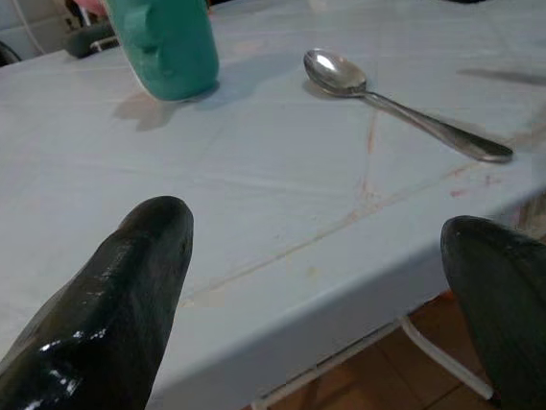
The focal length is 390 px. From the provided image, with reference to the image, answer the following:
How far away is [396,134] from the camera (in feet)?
0.785

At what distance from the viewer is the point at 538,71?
0.271 meters

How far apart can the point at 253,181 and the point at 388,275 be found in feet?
0.328

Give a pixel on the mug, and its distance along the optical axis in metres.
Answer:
(167, 33), 0.303 metres

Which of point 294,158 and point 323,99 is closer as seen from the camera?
point 294,158

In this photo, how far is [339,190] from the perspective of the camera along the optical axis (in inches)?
8.14

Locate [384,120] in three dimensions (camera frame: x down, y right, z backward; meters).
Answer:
(-0.057, 0.075, -0.256)

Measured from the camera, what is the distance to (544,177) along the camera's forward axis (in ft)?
0.596

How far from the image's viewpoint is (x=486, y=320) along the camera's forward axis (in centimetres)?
7.8

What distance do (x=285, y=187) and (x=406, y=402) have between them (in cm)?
79.2

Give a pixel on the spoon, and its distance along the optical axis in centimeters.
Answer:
(400, 112), 26.0 centimeters

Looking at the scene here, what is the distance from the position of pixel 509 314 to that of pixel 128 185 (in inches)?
9.17

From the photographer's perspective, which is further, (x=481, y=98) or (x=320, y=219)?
(x=481, y=98)

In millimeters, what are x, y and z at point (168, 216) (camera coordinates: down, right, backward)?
(3, -24, -88)

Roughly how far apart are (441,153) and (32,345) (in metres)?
0.210

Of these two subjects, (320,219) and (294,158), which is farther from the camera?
(294,158)

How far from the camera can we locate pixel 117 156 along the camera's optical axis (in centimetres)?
29.5

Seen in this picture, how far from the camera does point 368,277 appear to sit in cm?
15.9

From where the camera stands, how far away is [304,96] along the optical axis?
1.036 ft
